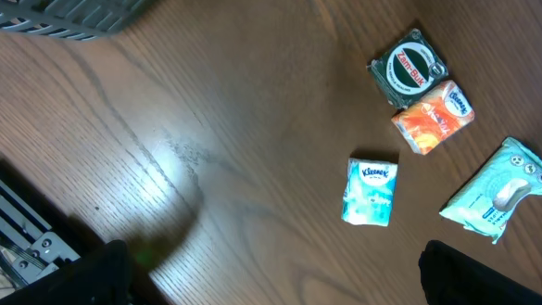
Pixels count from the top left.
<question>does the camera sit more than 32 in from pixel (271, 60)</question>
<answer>No.</answer>
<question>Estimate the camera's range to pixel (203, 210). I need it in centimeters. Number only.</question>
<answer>36.9</answer>
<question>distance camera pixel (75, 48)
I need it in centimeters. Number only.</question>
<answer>33.8</answer>
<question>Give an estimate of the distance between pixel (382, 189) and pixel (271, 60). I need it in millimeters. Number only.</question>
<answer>193</answer>
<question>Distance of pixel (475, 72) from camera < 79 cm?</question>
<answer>Yes.</answer>
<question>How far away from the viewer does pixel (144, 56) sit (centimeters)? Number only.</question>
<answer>34.1</answer>
